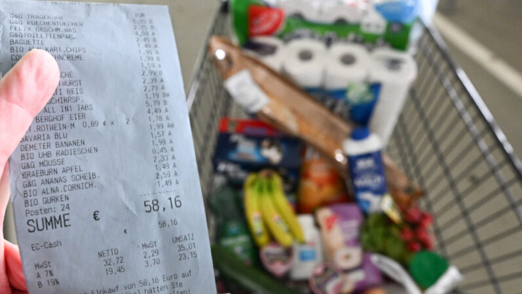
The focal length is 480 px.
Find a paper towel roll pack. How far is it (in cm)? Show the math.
Pixel: (344, 77)
Opposite edges: (249, 41), (404, 99)
Size in the image = sqrt((404 - 249)^2 + (99 - 41)^2) = 165 px
Physical size: about 34.5 cm
Distance from the camera = focal length * physical size / size in the image = 480 * 34.5 / 165 = 100.4 cm
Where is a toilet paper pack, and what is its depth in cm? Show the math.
Pixel: (329, 9)
Opposite edges: (229, 6), (430, 14)
Size in the image = sqrt((430 - 229)^2 + (14 - 6)^2) = 201 px
Physical size: about 41.4 cm
Distance from the camera = focal length * physical size / size in the image = 480 * 41.4 / 201 = 98.9 cm
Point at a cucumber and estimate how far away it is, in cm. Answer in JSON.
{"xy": [270, 285], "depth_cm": 87.7}
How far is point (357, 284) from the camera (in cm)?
92.7
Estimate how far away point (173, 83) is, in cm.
48.3
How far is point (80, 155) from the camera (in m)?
0.449
